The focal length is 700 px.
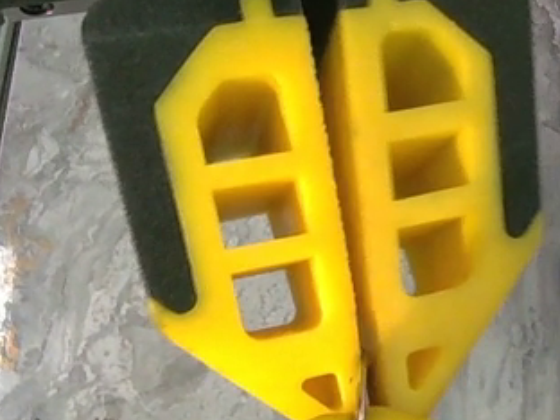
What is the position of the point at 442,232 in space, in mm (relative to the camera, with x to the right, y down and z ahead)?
(23, 3, 96)

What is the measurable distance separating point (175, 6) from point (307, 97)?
1.9cm

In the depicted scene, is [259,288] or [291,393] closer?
[291,393]

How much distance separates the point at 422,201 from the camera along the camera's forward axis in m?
0.091

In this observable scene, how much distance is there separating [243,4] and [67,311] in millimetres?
221

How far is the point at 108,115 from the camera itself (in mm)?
82

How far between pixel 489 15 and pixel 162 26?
4.1cm

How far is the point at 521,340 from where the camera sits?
28.6cm

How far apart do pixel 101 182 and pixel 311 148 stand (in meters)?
0.232

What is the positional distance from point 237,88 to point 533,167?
0.135 ft

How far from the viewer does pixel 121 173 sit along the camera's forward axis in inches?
3.30

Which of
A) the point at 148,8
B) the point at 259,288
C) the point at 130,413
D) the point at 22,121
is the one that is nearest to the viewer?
the point at 148,8

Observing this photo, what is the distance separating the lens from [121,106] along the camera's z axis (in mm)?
82

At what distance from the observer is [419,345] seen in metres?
0.094

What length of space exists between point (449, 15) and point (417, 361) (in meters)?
0.047

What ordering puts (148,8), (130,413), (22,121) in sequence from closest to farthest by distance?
(148,8) → (130,413) → (22,121)

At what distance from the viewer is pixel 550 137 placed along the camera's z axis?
0.333 meters

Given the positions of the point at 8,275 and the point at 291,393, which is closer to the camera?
the point at 291,393

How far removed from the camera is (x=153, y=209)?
85 mm

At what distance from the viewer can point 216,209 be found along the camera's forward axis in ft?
0.299

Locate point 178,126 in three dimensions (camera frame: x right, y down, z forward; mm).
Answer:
(-12, -10, 83)

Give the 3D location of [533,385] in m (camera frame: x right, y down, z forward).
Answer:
(0.103, 0.071, 0.278)

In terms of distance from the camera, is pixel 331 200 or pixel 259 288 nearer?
pixel 331 200
